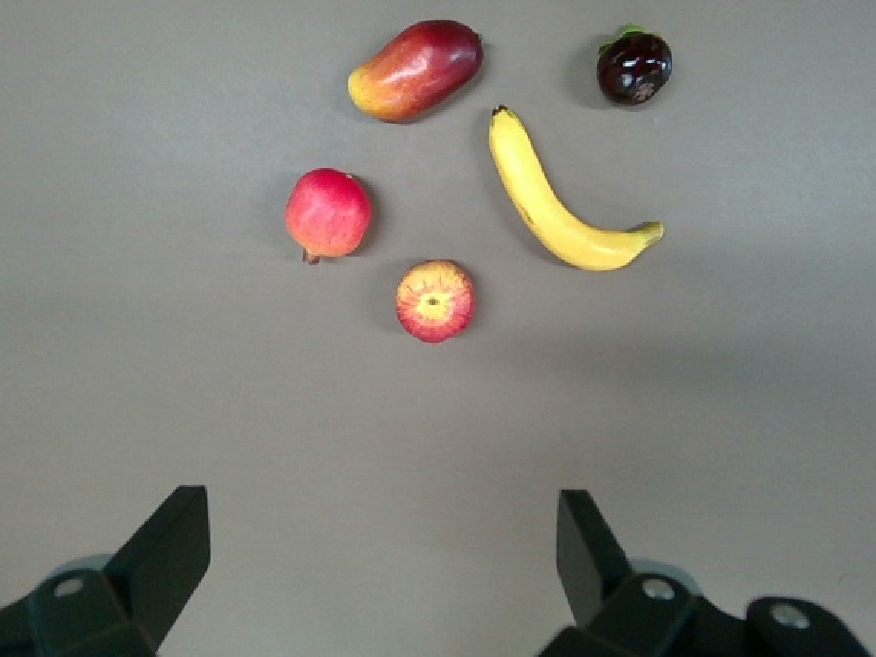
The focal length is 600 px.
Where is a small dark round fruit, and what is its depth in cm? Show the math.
Position in the image: (634, 63)
Edge pixels: (614, 41), (654, 93)
Span in pixels = √((654 - 614)² + (93 - 41)²) = 66 px
Physical span ≈ 5.5 cm
Distance = focal length × physical span / span in pixels = 600 × 5.5 / 66 = 50.0 cm
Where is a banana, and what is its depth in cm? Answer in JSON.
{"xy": [587, 247], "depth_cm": 53.4}
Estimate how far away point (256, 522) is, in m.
0.651
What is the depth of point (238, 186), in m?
0.585
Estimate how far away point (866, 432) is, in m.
0.579
